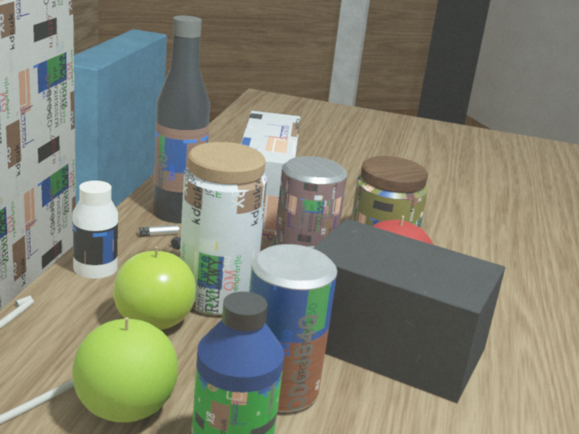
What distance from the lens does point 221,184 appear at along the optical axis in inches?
26.99

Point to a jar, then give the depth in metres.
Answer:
[221, 220], 0.695 metres

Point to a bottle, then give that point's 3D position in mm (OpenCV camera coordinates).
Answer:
(238, 371), at (-34, 103, 520)

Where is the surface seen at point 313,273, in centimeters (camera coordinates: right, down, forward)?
(1.8, 4.2, 58.9)

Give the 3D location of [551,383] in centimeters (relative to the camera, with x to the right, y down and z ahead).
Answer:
(23.5, 14.9, 70.2)

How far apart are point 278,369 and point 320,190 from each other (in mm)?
264

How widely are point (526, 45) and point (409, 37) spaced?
24.62 inches

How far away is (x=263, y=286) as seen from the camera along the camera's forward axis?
1.913 feet

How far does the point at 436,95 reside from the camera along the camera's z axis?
3183mm

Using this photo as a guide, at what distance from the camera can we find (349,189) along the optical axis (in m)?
1.057

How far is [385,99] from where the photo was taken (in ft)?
14.158

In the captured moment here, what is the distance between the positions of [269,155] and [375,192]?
0.126m

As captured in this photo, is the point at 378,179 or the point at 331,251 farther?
the point at 378,179

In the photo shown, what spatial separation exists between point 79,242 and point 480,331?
39.0 cm

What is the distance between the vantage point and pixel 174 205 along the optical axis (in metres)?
0.902

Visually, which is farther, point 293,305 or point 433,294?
point 433,294

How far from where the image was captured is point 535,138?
134.9 centimetres

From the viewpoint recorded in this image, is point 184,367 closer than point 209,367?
No

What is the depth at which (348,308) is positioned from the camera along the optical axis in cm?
67.7
